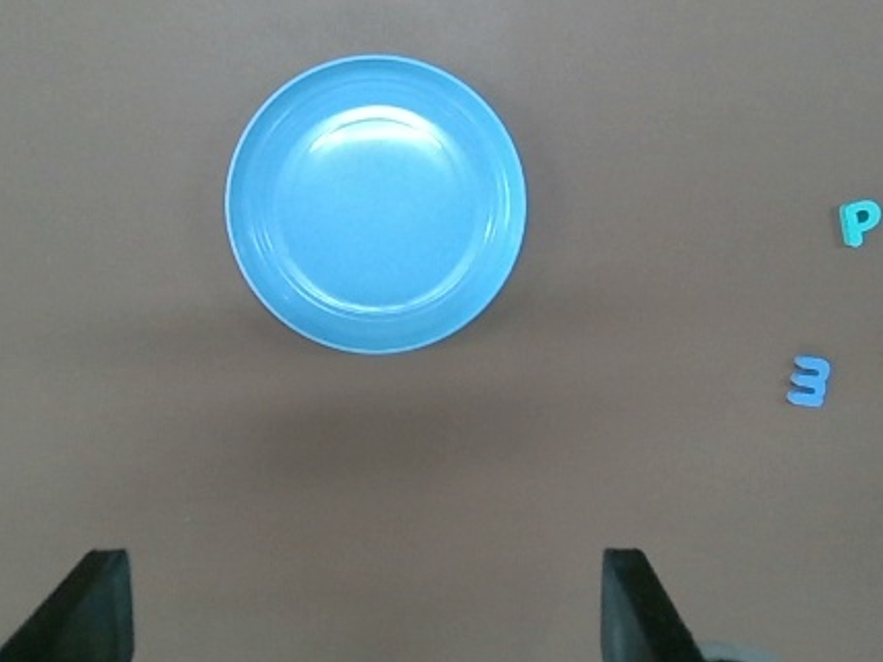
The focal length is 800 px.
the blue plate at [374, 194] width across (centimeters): 20
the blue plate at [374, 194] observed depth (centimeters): 54
